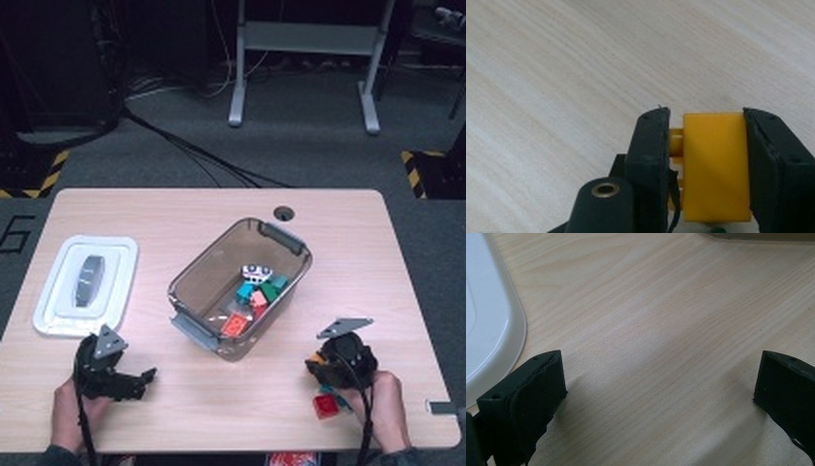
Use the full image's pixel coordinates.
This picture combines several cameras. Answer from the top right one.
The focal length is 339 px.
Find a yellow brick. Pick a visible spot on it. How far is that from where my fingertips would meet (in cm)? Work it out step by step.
Where the fingertips would meet: at (704, 132), depth ≈ 11.2 cm
Yellow brick: at (716, 163), depth ≈ 9.2 cm
Ahead = object depth − fingertip depth = 9.2 − 11.2 = -2.0 cm
Right of the fingertips ≈ 0.2 cm
Down from the fingertips ≈ 0.7 cm
Distance = √(ahead² + right² + down²) = √((-2.0)² + 0.2² + 0.7²) = 2.1 cm
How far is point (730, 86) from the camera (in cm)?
14.1
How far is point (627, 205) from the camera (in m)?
0.07
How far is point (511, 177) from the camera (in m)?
0.13
